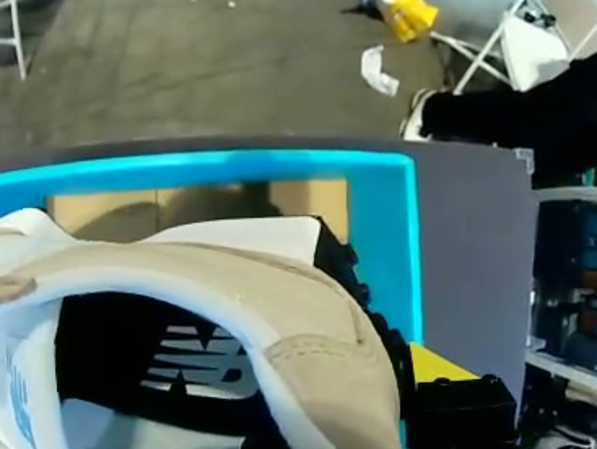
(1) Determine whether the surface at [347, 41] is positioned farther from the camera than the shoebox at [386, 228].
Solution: yes
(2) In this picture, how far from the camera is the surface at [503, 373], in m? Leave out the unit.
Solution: 0.455
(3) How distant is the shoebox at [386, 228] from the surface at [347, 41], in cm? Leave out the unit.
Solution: 113.9
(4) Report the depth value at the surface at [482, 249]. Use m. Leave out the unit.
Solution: 0.436
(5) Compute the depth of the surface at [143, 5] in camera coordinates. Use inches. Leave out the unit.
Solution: 39.9
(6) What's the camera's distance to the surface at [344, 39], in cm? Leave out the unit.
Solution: 117.9
